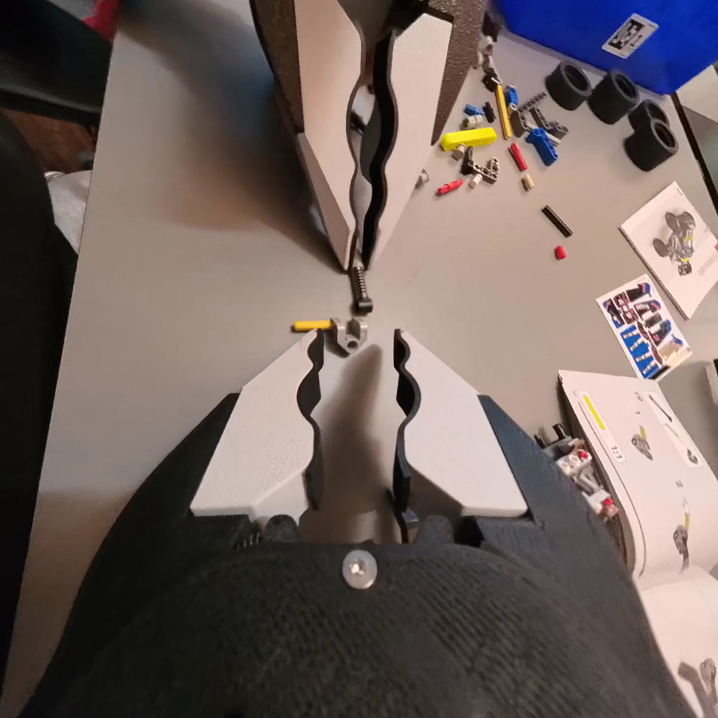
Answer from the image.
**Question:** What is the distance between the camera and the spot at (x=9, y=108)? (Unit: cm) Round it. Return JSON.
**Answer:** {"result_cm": 18}

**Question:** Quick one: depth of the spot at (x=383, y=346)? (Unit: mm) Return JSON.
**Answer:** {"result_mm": 168}

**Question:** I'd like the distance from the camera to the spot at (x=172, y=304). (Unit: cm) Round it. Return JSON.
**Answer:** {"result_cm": 14}

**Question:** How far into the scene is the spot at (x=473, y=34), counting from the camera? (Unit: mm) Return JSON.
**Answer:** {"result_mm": 124}

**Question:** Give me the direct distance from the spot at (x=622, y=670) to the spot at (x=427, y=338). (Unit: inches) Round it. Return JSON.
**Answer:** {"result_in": 6}

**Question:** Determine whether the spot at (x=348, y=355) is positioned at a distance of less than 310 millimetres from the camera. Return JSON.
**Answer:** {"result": true}

